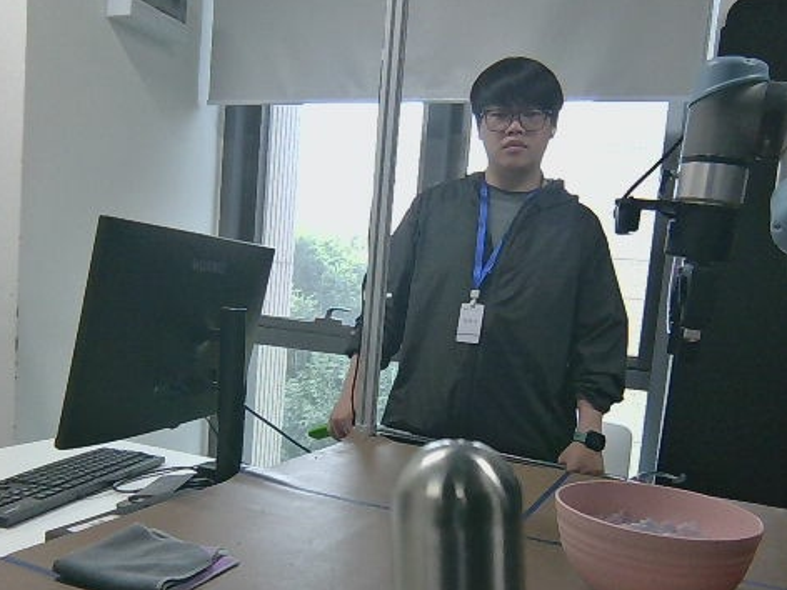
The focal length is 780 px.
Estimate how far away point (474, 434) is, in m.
1.663
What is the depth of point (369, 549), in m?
0.859
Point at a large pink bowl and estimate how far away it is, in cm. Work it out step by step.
Position in the image: (657, 572)
Opposite edges: (561, 538), (749, 565)
Size in pixels = √((749 - 561)² + (565 - 538)²) = 190 px
Actual size ≈ 16.8 cm
Depth = focal length × actual size / size in pixels = 780 × 16.8 / 190 = 69.0 cm
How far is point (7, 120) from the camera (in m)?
2.128
